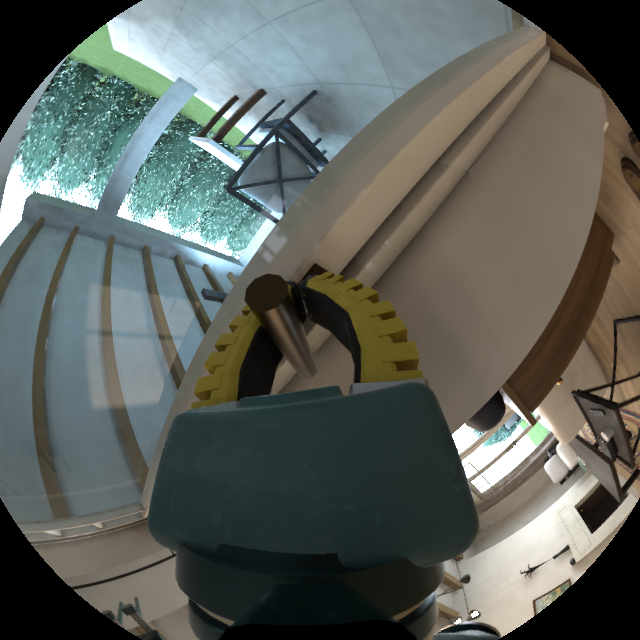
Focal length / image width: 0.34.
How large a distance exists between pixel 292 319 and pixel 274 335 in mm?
11

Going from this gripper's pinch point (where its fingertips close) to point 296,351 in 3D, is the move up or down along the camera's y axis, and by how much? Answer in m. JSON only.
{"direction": "down", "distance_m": 0.029}

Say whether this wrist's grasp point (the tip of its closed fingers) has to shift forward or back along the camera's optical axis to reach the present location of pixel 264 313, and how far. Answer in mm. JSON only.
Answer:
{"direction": "back", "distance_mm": 69}

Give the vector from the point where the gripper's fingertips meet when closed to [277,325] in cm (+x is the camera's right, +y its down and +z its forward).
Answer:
(-0.6, 1.5, -6.0)

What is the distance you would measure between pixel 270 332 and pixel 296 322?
0.011 m

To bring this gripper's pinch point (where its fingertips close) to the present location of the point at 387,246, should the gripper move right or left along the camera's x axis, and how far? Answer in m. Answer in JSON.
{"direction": "right", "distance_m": 0.074}

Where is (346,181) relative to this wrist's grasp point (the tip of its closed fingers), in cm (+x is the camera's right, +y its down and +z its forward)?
(3.0, -9.2, 0.5)

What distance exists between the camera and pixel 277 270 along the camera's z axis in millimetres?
165

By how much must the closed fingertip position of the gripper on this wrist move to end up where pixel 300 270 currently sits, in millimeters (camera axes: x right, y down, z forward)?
(-5, -23, 20)

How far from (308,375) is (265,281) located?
0.095m

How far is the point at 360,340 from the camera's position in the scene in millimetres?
81

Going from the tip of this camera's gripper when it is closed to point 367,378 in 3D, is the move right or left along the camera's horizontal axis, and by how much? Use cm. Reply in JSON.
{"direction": "right", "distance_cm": 2.5}

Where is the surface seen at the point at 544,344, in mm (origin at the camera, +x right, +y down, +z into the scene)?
(727, 79, 445)

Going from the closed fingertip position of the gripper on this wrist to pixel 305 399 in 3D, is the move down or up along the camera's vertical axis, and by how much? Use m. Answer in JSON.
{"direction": "down", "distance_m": 0.035}

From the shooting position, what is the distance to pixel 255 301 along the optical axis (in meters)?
0.072

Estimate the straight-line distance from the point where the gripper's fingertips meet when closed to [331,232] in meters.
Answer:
0.054

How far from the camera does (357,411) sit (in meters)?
0.046

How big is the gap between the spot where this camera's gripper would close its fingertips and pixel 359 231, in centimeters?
8.1

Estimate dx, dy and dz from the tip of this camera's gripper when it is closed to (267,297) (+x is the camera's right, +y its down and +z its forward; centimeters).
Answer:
(-0.8, 0.6, -6.8)

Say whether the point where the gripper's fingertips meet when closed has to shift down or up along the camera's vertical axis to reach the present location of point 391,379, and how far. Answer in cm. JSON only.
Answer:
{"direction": "down", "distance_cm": 3.1}
